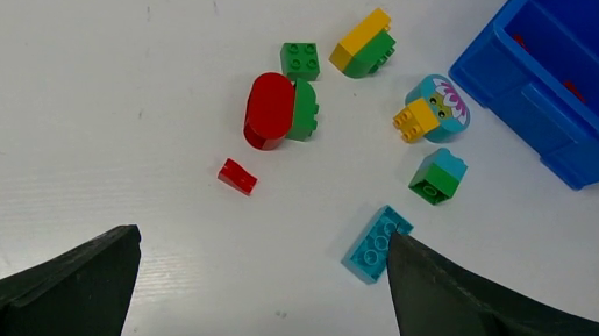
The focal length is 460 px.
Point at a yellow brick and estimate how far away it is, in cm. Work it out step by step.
Pixel: (414, 121)
Endpoints: (400, 130), (430, 111)
Span in the image = sqrt((430 - 400)^2 + (130 - 111)^2) = 36 px
Physical span: about 3.4 cm
Distance = focal length * physical span / span in the image = 460 * 3.4 / 36 = 43.4 cm
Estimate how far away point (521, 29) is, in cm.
47.7
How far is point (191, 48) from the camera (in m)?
0.428
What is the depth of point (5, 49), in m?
0.390
